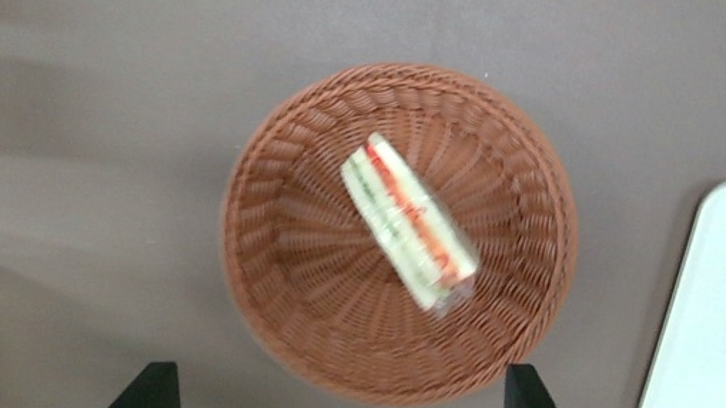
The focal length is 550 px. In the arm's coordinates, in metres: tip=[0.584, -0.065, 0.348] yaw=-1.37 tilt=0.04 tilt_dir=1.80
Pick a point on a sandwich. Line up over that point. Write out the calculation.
Sandwich: at (411, 218)
Spot straight below the gripper: (382, 204)
Gap right in the image: about 0.022 m
Gap up in the image: about -0.009 m
Image right, in the arm's axes = (cos(yaw), sin(yaw)) = (cos(-1.37), sin(-1.37)) = (0.199, -0.980)
Image up, in the arm's axes = (-sin(yaw), cos(yaw)) = (0.980, 0.199)
Move = gap right * image right + gap up * image up = 0.022 * (0.199, -0.980) + (-0.009) * (0.980, 0.199) = (-0.004, -0.023) m
New position = tip + move = (0.584, -0.065) + (-0.004, -0.023) = (0.580, -0.088) m
Length of the move = sqrt((-0.004)^2 + (-0.023)^2) = 0.023 m
Lined up before the move (within 0.02 m)? 0.023 >= 0.02, so no
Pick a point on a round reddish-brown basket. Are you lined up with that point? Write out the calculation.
Round reddish-brown basket: at (270, 274)
Spot straight below the gripper: (382, 204)
Gap right in the image: about -0.105 m
Gap up in the image: about -0.075 m
Image right, in the arm's axes = (cos(yaw), sin(yaw)) = (cos(-1.37), sin(-1.37)) = (0.199, -0.980)
Image up, in the arm's axes = (-sin(yaw), cos(yaw)) = (0.980, 0.199)
Move = gap right * image right + gap up * image up = -0.105 * (0.199, -0.980) + (-0.075) * (0.980, 0.199) = (-0.094, 0.088) m
New position = tip + move = (0.584, -0.065) + (-0.094, 0.088) = (0.490, 0.023) m
Length of the move = sqrt((-0.094)^2 + 0.088^2) = 0.129 m
Lined up (within 0.02 m)? 0.129 >= 0.02, so no
